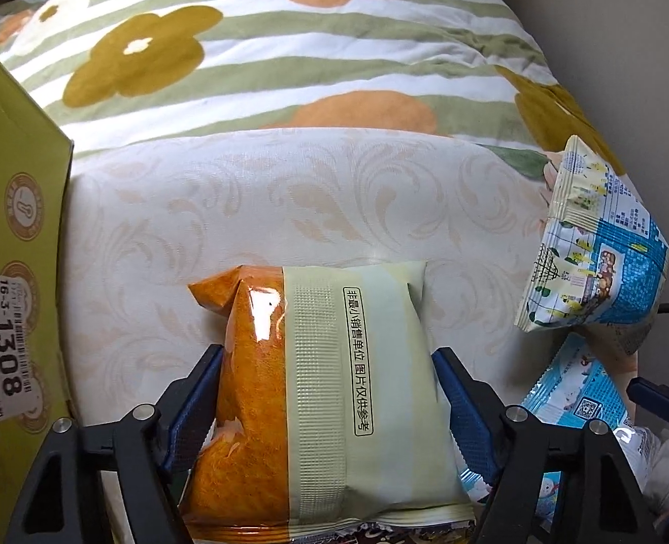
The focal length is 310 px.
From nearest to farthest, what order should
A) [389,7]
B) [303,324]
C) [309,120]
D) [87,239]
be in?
1. [303,324]
2. [87,239]
3. [309,120]
4. [389,7]

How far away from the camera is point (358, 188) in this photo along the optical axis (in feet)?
0.508

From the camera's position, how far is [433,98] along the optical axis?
13.33 inches

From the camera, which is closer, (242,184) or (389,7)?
(242,184)

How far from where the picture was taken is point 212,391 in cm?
8.7

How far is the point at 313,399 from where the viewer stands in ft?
0.253

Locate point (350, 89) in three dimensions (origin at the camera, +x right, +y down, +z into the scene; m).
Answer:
(0.021, -0.230, 0.348)

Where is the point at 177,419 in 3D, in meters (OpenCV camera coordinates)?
(-0.041, 0.039, 0.068)

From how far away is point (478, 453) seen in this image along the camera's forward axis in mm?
67

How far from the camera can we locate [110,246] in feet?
0.431

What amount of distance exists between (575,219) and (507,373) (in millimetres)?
91

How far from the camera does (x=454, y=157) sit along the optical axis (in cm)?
16.6

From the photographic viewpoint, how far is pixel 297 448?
0.230ft

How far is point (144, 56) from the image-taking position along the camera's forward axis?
13.59 inches

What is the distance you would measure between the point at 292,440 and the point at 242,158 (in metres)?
0.133

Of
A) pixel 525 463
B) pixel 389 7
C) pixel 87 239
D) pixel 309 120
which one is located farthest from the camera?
pixel 389 7

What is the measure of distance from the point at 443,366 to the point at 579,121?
1.840 ft

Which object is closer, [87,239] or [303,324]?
[303,324]

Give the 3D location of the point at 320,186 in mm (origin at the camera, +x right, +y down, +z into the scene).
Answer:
(-7, -43, 152)

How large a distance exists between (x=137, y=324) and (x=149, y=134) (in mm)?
319

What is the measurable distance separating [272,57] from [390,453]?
48.6 centimetres

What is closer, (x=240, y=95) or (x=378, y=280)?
(x=378, y=280)

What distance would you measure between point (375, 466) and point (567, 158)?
179 mm
